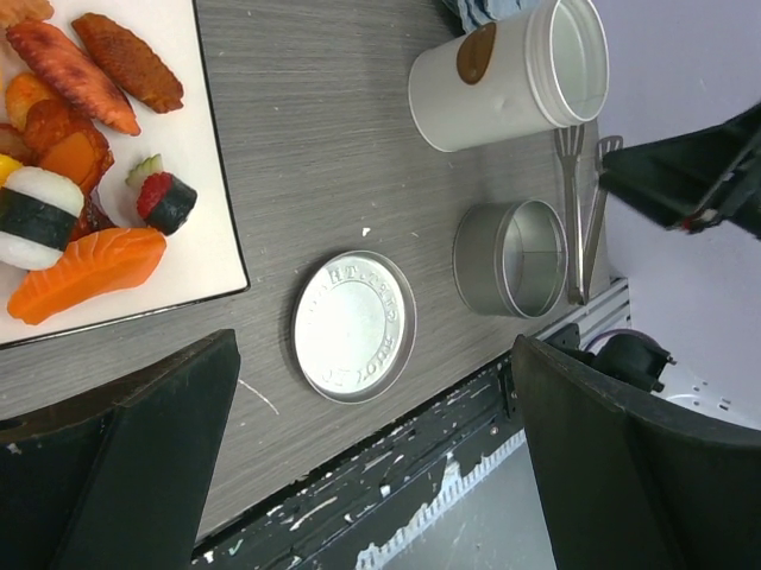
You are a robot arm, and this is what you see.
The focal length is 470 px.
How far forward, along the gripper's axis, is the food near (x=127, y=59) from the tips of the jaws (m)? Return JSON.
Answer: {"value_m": 0.197}
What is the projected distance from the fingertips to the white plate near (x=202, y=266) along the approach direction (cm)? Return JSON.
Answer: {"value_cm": 13.0}
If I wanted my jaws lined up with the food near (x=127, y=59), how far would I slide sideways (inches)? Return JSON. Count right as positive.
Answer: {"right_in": -5.9}
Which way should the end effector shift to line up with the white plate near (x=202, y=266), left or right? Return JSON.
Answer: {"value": "left"}
